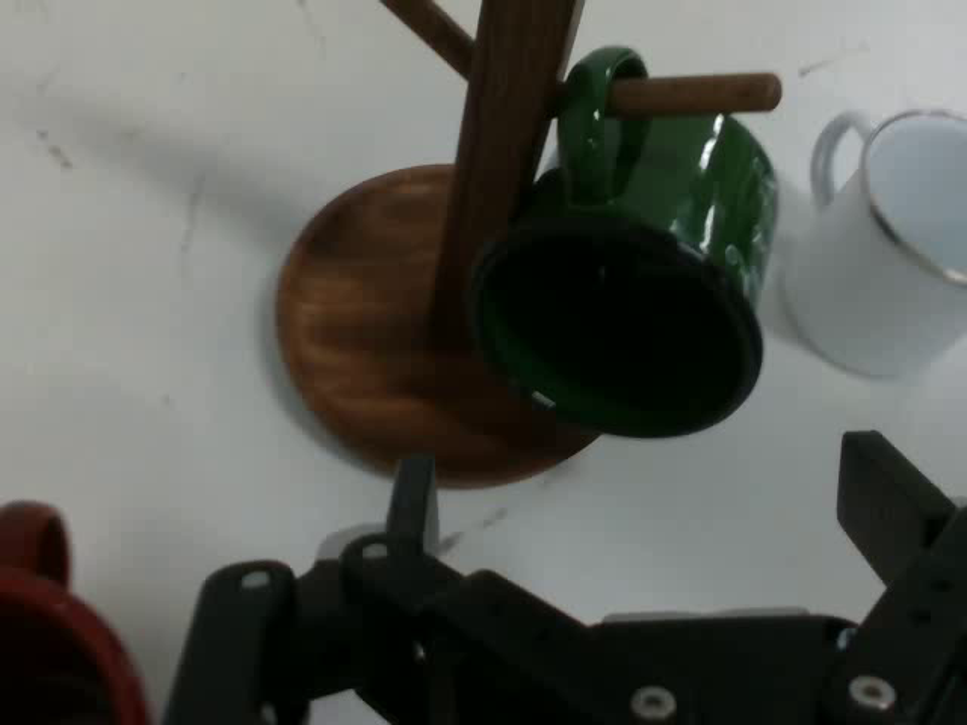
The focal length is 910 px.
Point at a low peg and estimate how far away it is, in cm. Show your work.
Position in the image: (689, 95)
Opposite edges: (609, 98), (781, 91)
Apparent span = sqrt((781 - 609)^2 + (98 - 91)^2) = 172 px
Real span: about 4.4 cm
Distance = focal length * real span / apparent span = 910 * 4.4 / 172 = 23.3 cm
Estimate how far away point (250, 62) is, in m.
0.422
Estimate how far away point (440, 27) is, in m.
0.252
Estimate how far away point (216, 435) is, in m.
0.335
